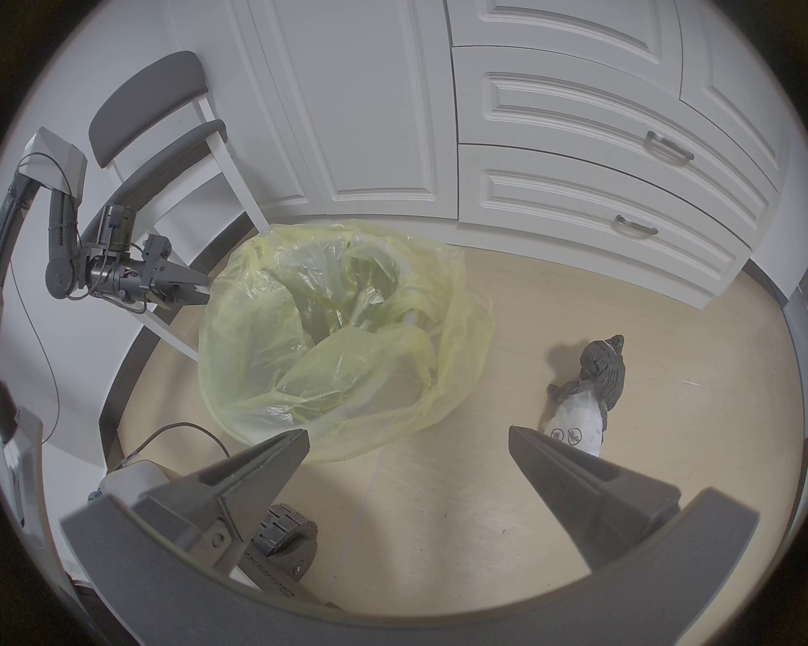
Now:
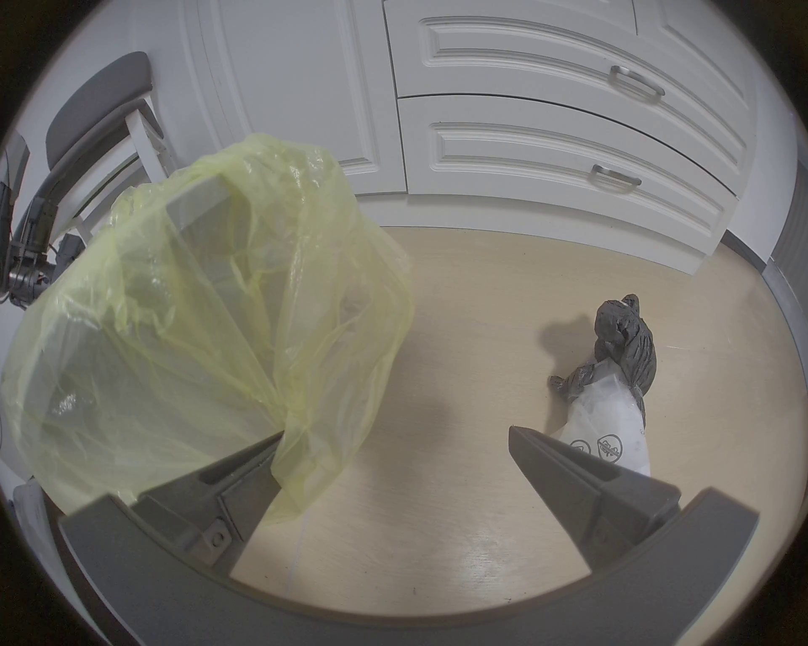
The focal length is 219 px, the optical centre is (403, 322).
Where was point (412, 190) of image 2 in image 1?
[462, 219]
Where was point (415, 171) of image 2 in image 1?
[467, 205]
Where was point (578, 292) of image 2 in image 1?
[585, 321]
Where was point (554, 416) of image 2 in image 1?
[547, 412]
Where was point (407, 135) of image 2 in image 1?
[463, 175]
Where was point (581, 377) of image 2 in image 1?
[568, 389]
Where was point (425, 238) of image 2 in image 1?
[469, 259]
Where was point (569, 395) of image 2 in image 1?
[558, 399]
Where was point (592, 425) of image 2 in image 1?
[567, 421]
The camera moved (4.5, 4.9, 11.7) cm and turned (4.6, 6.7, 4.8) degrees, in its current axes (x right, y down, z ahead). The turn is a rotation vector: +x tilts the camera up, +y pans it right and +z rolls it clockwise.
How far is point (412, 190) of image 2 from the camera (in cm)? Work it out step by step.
In image 1: (462, 219)
Lens distortion: too large to triangulate
Depth ≈ 39.6 cm
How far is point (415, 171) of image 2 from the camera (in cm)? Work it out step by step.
In image 1: (467, 205)
Lens distortion: too large to triangulate
Depth ≈ 36.4 cm
